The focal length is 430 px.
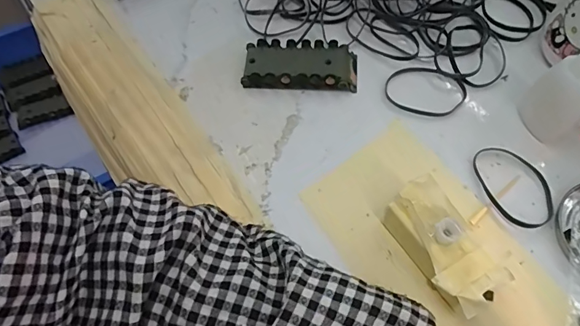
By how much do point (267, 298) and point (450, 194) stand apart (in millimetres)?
164

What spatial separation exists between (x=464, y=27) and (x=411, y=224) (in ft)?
0.692

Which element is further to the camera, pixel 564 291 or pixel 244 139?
pixel 244 139

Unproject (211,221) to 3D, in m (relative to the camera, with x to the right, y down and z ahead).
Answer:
(-0.047, 0.035, 0.261)

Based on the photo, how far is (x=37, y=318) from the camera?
22.0cm

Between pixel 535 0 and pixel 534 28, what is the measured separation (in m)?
0.040

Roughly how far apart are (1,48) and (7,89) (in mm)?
67

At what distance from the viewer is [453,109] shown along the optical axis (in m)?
0.352

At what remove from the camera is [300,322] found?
20.6 cm

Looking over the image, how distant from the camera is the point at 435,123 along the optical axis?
1.133 ft

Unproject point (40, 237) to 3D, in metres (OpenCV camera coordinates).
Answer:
(-0.122, 0.037, 0.216)

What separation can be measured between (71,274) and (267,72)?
8.38 inches

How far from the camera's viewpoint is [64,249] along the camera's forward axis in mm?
232

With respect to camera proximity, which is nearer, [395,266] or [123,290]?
[123,290]

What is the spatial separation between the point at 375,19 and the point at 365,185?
171mm

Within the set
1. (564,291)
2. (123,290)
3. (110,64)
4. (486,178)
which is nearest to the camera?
(123,290)

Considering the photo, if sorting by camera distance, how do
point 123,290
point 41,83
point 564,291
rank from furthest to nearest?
point 41,83 > point 564,291 > point 123,290

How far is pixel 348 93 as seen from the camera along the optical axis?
364 mm

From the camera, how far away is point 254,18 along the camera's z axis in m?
0.406

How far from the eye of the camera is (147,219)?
0.809 ft

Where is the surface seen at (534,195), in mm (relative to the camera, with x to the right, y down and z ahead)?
(184, 24, 311)

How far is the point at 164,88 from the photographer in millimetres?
378

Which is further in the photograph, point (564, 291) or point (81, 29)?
point (81, 29)
